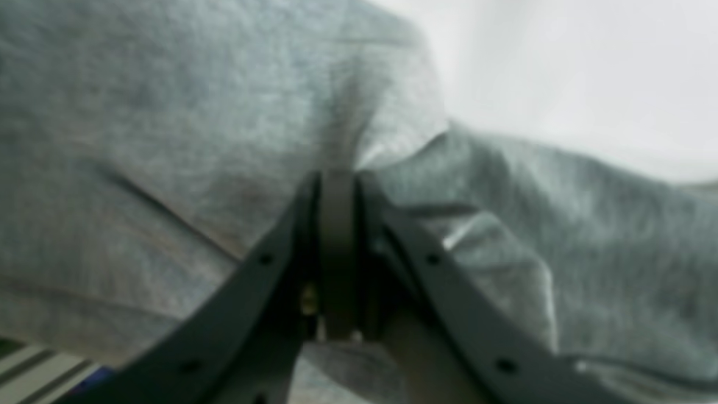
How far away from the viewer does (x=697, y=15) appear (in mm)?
179

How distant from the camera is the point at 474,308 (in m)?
0.071

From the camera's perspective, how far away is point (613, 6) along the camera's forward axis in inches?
7.14

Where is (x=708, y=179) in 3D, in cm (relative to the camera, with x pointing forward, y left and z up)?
(18.2, -15.6, 1.0)

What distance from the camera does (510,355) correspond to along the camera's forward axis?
60 millimetres

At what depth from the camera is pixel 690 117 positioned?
183 millimetres

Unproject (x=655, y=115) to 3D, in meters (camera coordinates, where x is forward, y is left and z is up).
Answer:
(0.184, -0.133, 0.039)

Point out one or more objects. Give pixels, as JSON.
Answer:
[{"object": "grey cloth", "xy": [100, 103]}]

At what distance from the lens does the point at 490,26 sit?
185mm

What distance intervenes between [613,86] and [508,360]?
17.2cm

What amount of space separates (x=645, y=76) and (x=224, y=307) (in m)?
0.202

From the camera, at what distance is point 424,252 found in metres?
0.087

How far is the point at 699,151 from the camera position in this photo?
183mm
